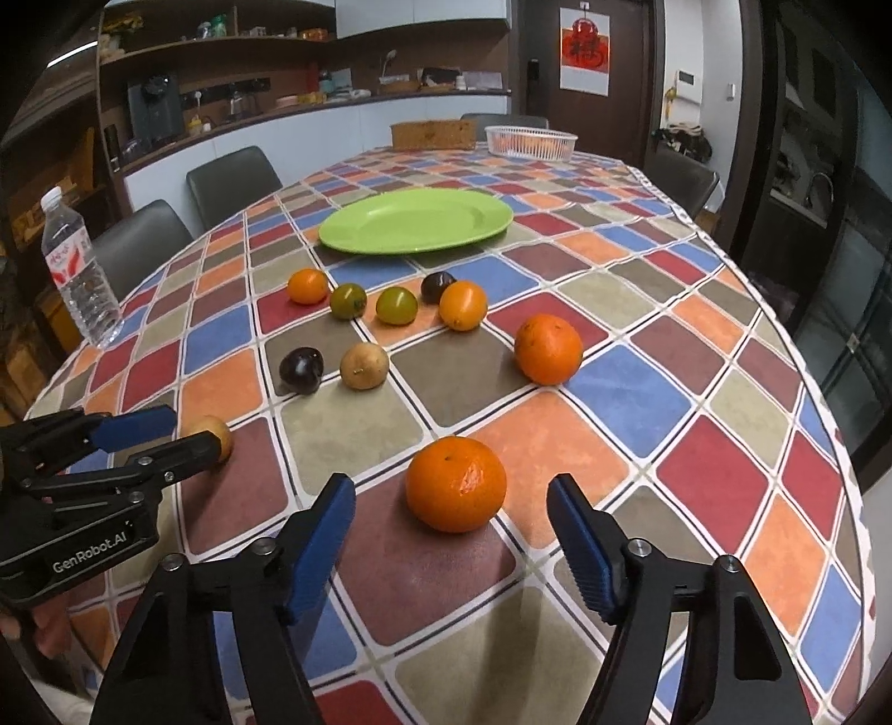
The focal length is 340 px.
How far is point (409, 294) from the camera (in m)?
0.226
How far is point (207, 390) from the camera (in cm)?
19.9
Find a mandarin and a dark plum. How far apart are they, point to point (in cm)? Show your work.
Mandarin: pixel (456, 482), depth ≈ 12.0 cm
Dark plum: pixel (301, 369), depth ≈ 18.3 cm
Difference across the image ≈ 9.8 cm
Depth difference = 18.3 - 12.0 = 6.3 cm
Straight-line distance = √(difference across the image² + depth difference²) = √(9.8² + 6.3²) = 11.7 cm
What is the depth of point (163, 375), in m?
0.213
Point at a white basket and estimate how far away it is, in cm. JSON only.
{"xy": [530, 142], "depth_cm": 70.9}
